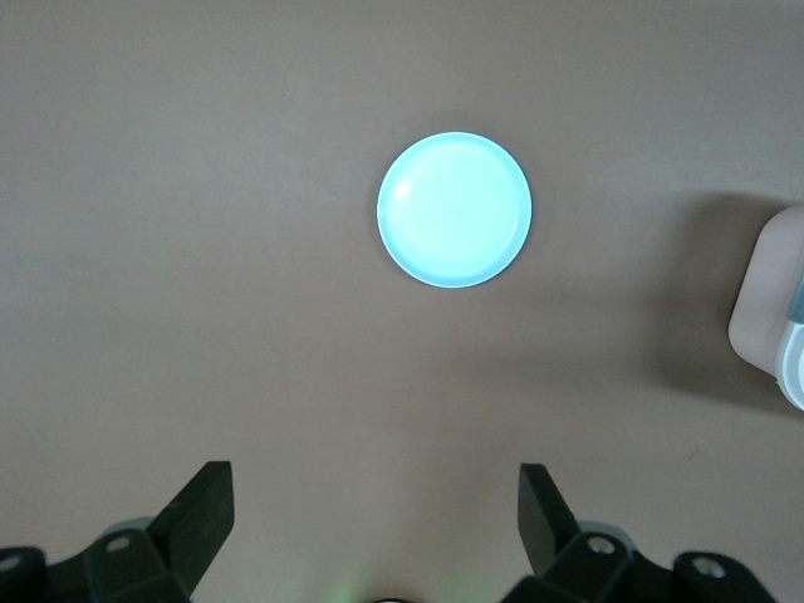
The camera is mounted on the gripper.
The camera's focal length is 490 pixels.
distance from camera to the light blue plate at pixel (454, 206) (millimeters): 600
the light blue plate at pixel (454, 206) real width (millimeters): 185
